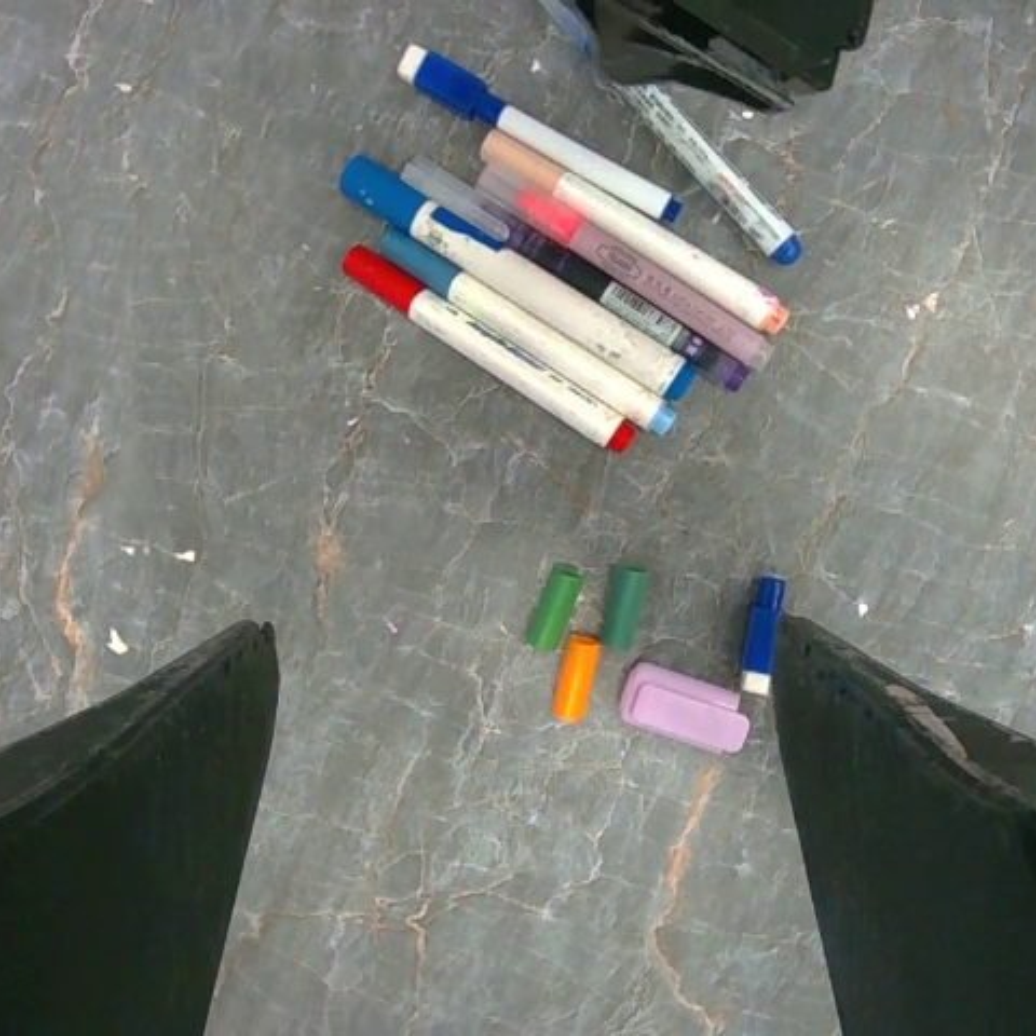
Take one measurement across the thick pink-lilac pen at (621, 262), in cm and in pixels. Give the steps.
True size: about 11.7 cm
Edge pixels: (484, 173), (766, 357)
Apparent size = sqrt((766 - 484)^2 + (357 - 173)^2) = 337 px
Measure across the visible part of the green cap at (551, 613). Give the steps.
True size: about 3.2 cm
Edge pixels: (540, 648), (568, 566)
Apparent size = sqrt((568 - 540)^2 + (648 - 566)^2) = 87 px
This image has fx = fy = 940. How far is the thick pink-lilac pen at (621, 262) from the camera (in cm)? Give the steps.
Distance = focal length * true size / apparent size = 940 * 11.7 / 337 = 32.6 cm
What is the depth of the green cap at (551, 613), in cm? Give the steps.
Distance = focal length * true size / apparent size = 940 * 3.2 / 87 = 34.6 cm
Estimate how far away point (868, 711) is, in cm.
10.4
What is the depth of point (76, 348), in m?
0.36
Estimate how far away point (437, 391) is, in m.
0.35
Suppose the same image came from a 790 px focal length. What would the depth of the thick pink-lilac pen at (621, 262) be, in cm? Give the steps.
Distance = focal length * true size / apparent size = 790 * 11.7 / 337 = 27.4 cm
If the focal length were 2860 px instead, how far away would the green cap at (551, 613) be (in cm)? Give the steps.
Distance = focal length * true size / apparent size = 2860 * 3.2 / 87 = 105.2 cm
